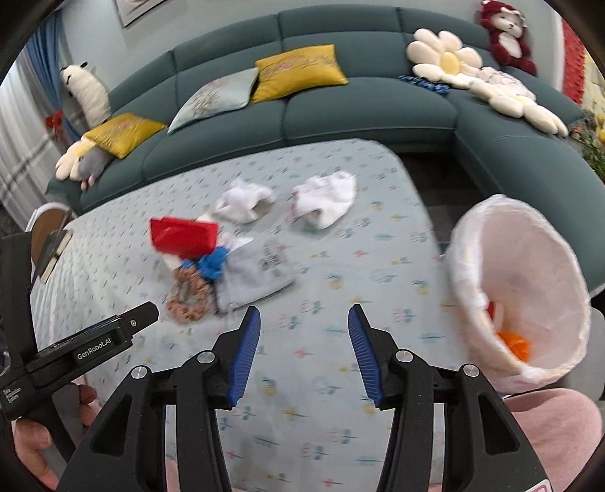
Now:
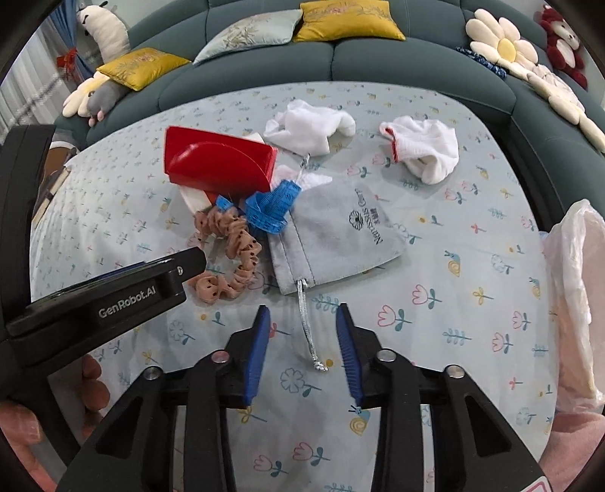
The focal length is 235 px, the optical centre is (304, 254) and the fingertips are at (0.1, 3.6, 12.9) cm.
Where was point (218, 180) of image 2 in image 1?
[184, 249]
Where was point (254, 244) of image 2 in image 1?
[204, 286]
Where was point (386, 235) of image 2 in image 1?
[283, 271]
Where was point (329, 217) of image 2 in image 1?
[248, 264]
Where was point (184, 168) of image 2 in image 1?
[163, 243]
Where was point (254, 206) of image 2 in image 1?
[203, 263]
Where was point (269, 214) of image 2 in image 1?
[210, 268]
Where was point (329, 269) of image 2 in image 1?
[248, 296]
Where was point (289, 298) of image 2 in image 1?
[228, 314]
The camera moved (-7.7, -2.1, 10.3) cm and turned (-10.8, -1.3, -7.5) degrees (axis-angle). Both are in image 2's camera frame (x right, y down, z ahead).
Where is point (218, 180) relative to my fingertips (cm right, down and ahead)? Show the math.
In image 1: (184, 249)
Lens distortion: too large to triangulate
Depth by eye ≈ 16.6 cm
Right of the camera ≈ -6.6 cm
Down from the camera ≈ -5.7 cm
Offset = (right, down, depth) - fingertips = (-6.6, -5.7, 16.6) - (0.1, 3.6, 12.9) = (-6.7, -9.3, 3.7) cm
Between the fingers? no
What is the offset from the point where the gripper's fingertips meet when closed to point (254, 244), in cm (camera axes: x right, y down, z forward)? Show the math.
In image 1: (204, 286)
Lens distortion: too large to triangulate
Depth by eye ≈ 15.4 cm
Right of the camera = (x - centre x) × depth / focal length = (254 - 304) × 15.4 / 235 = -3.3 cm
Down from the camera = (y - centre y) × depth / focal length = (244 - 254) × 15.4 / 235 = -0.7 cm
Offset = (right, down, depth) - fingertips = (-3.3, -0.7, 15.4) - (0.1, 3.6, 12.9) = (-3.4, -4.3, 2.5) cm
Between the fingers? no
